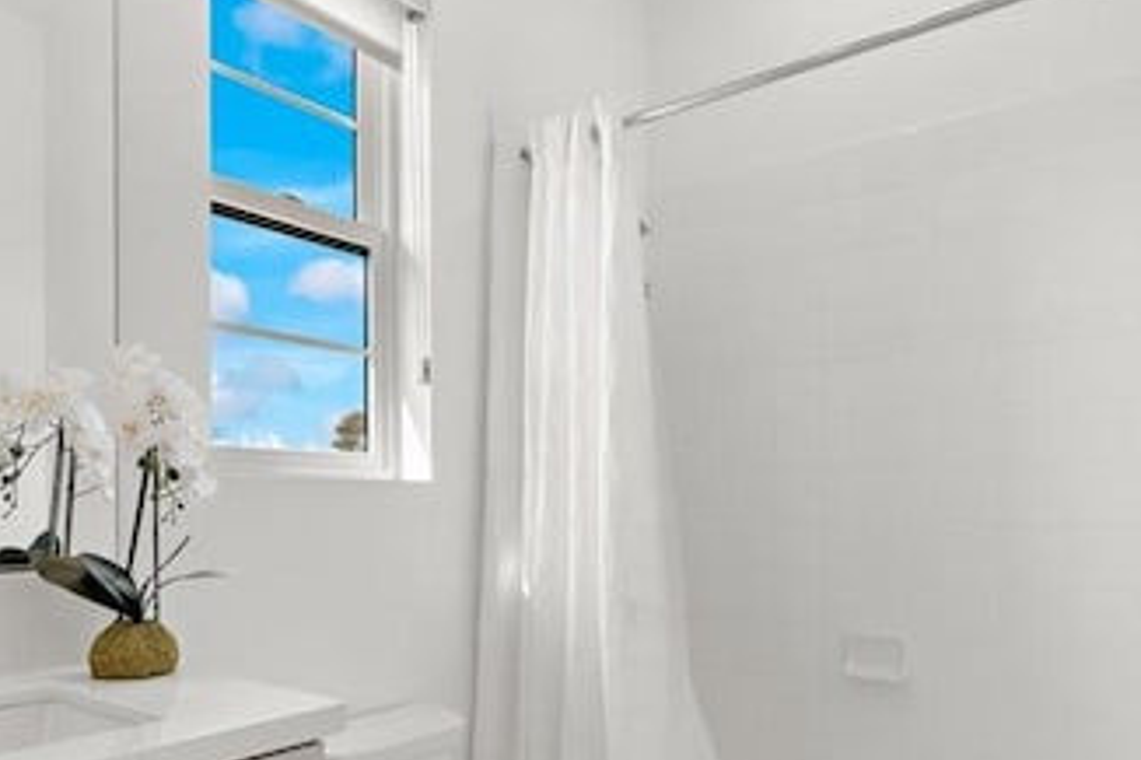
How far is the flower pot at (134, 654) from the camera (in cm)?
132.0
